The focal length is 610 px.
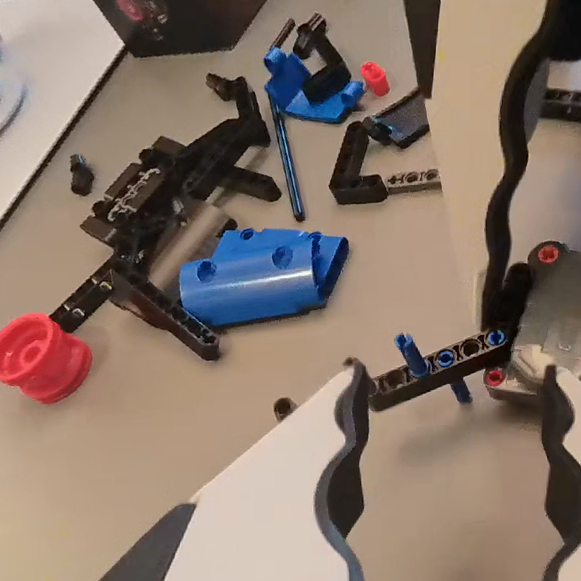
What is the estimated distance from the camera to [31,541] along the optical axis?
9.39 inches

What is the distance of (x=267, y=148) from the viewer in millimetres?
318

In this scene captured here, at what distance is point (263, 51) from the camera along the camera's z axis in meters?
0.369

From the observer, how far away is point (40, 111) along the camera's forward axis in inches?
16.59

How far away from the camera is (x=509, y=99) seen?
0.149 metres

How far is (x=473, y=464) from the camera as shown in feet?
0.570

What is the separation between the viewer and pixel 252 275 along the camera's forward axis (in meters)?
0.247
